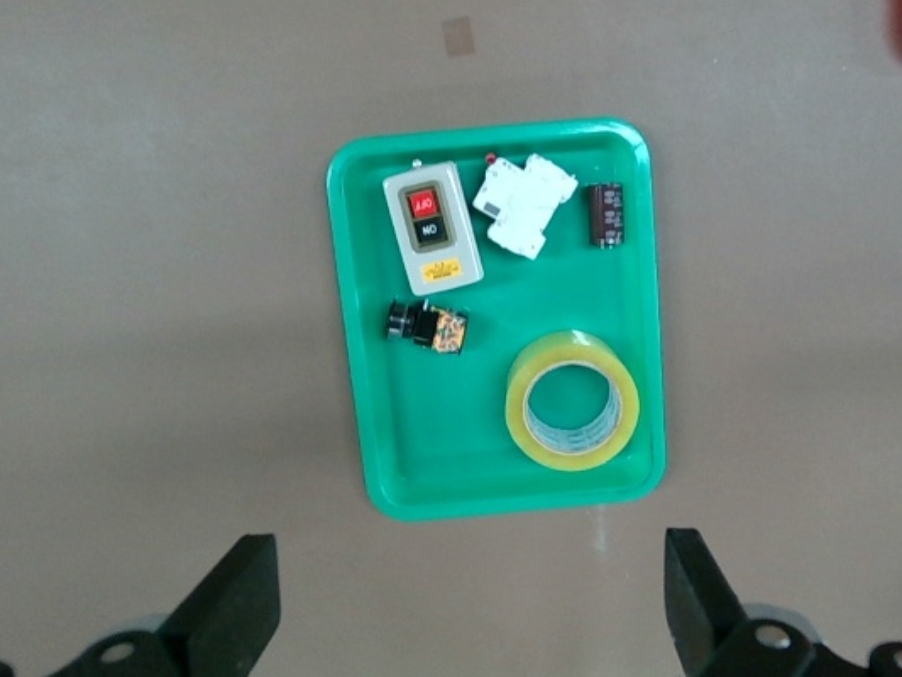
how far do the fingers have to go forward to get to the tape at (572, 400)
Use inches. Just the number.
16.7
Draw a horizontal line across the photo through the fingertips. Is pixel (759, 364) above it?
yes
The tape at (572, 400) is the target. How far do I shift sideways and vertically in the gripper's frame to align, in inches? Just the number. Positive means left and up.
-2.4, -2.8
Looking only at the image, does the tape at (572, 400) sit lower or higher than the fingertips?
higher
